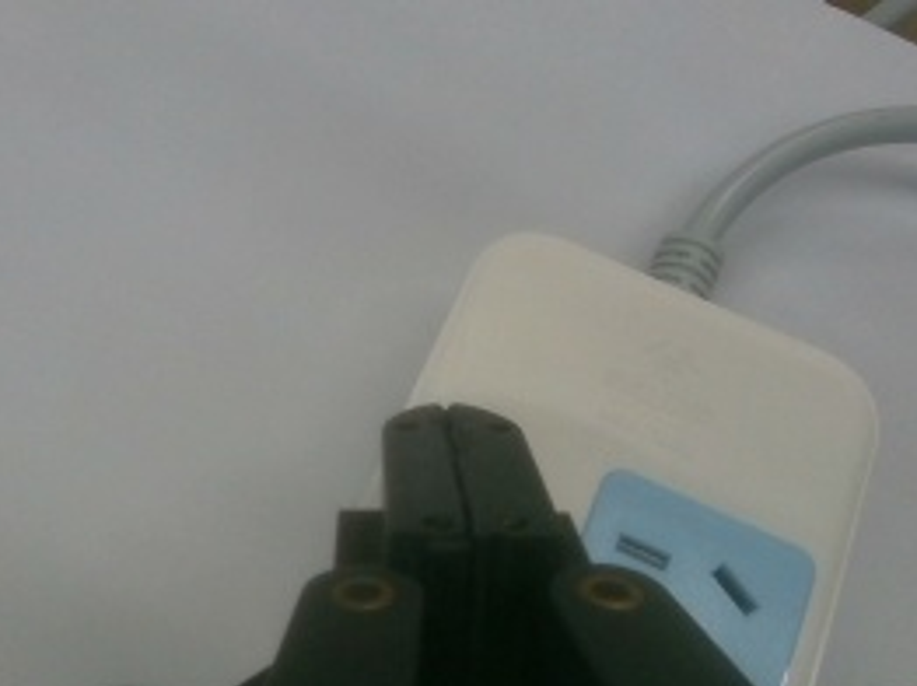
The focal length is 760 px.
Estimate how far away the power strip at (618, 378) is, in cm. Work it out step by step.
Real size ≈ 7.4 cm
Edge pixels: (476, 262), (845, 563)
Size in pixels = sqrt((845 - 476)^2 + (563 - 262)^2) = 476 px
Distance from the camera = focal length * real size / size in pixels = 760 * 7.4 / 476 = 11.8 cm
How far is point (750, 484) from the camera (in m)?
0.117
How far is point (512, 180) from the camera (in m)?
0.164
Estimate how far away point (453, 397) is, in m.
0.120
